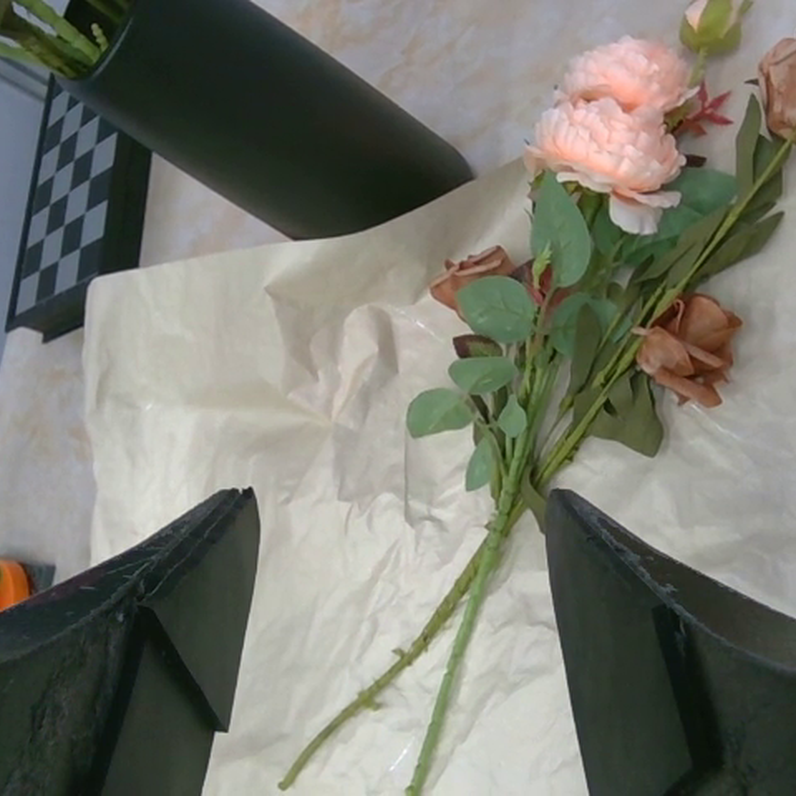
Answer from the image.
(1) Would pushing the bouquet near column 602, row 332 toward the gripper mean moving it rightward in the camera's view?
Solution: no
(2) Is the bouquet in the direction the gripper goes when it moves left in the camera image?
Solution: no
